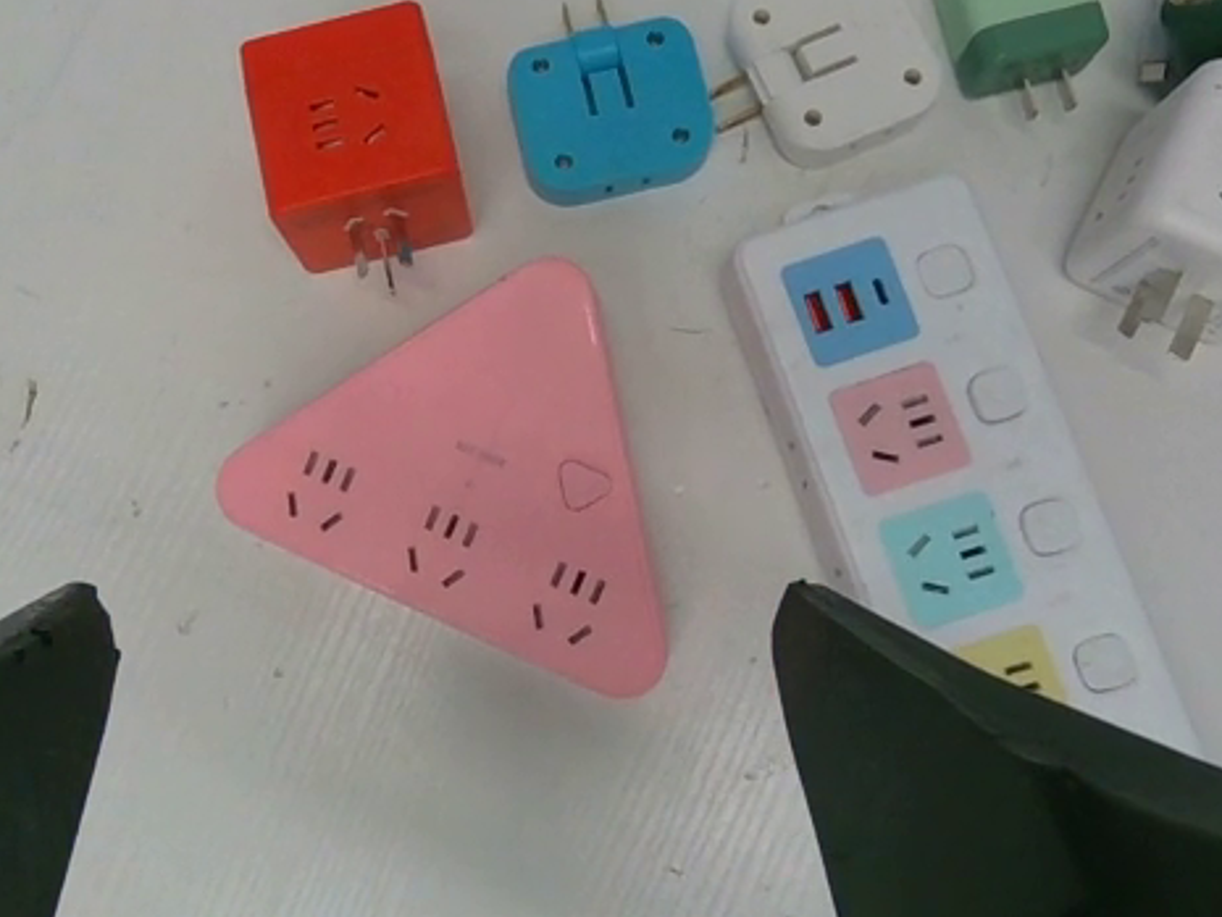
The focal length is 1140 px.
How wide does the red cube socket @ (342, 74) measure?
2.3 in

Camera-to-pink triangular socket @ (442, 482) range?
13.6 in

Camera distance of the red cube socket @ (342, 74)?
13.6 in

How far is the red cube socket @ (342, 74) to the pink triangular socket @ (442, 482)?
5.0 in

